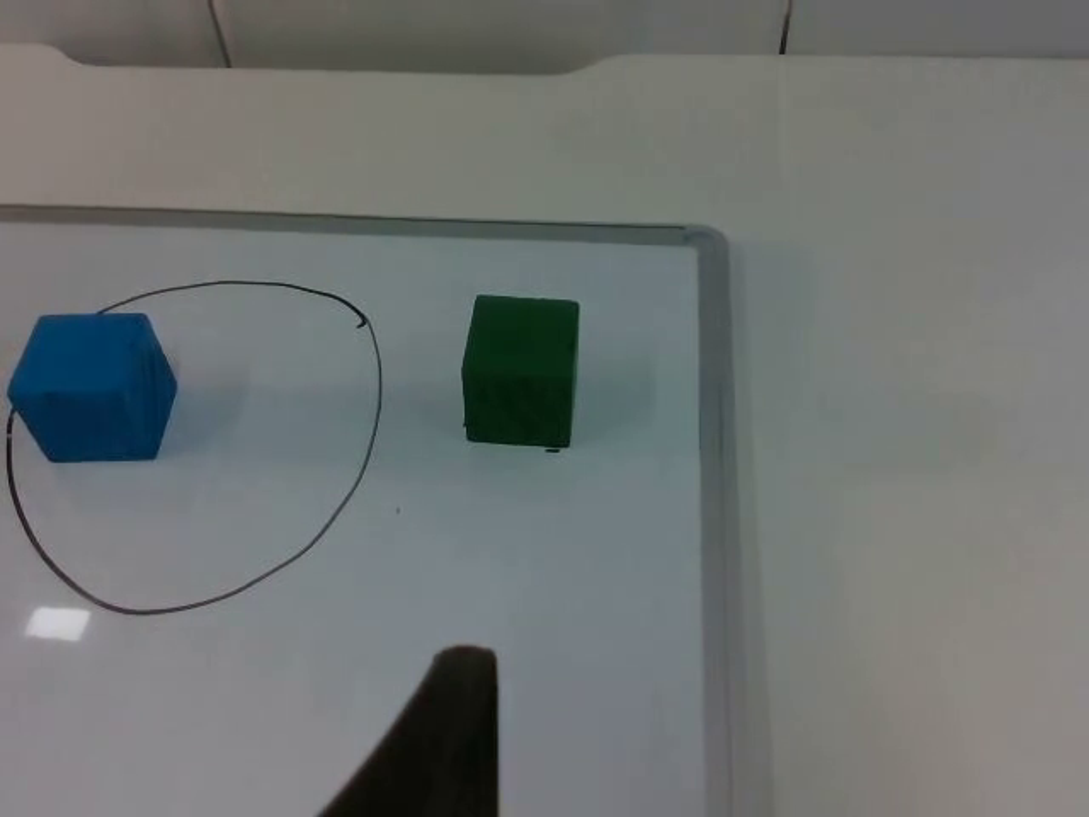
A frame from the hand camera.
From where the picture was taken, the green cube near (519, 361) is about 45.2 cm away.
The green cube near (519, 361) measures 4.9 cm across.
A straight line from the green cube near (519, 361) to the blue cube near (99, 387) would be 17.9 cm long.
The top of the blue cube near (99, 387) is 5.6 cm above the work surface.
